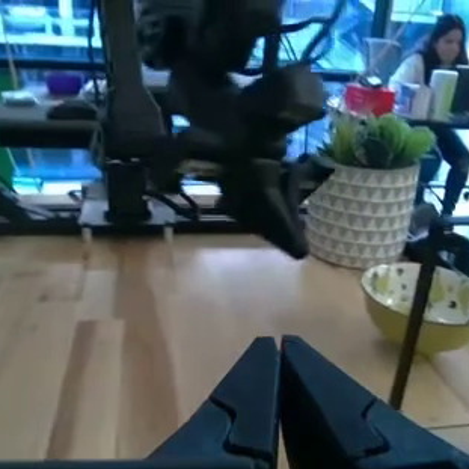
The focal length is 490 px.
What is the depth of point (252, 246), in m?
0.66
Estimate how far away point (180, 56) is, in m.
0.42
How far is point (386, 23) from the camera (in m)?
3.23
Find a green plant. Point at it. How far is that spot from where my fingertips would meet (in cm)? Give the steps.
Where the fingertips would meet: at (282, 356), depth ≈ 10.9 cm
Green plant: at (374, 142), depth ≈ 57.2 cm
Ahead = object depth − fingertip depth = 57.2 − 10.9 = 46.3 cm
Right of the fingertips ≈ 15.4 cm
Down from the fingertips ≈ -17.2 cm
Distance = √(ahead² + right² + down²) = √(46.3² + 15.4² + (-17.2)²) = 51.7 cm
